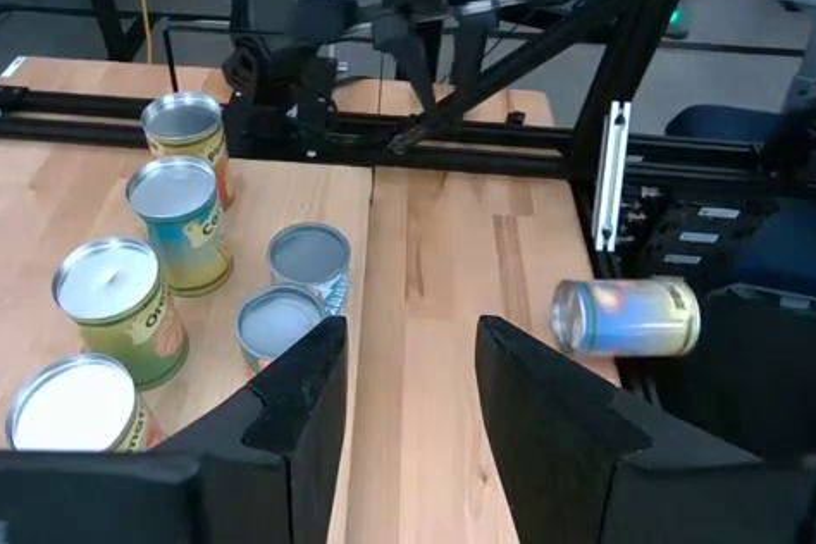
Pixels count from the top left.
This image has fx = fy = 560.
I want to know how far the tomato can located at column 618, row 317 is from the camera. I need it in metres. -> Maybe 0.454 m.
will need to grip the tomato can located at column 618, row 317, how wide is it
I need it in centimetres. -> Around 6.2 cm across.
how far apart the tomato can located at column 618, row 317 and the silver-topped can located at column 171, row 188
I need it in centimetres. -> Somewhere around 37.0 cm.
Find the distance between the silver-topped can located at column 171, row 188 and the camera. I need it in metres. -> I'd say 0.421 m.
